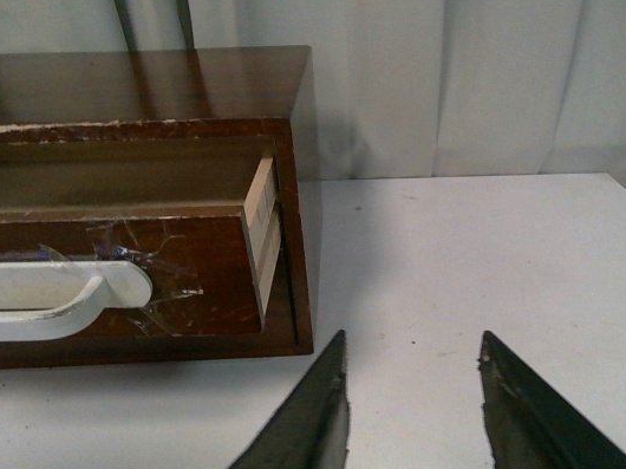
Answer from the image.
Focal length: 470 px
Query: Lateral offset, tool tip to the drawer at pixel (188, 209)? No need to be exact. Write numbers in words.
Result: ten centimetres left
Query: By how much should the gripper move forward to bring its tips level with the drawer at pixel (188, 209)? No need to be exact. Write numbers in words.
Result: thirteen centimetres
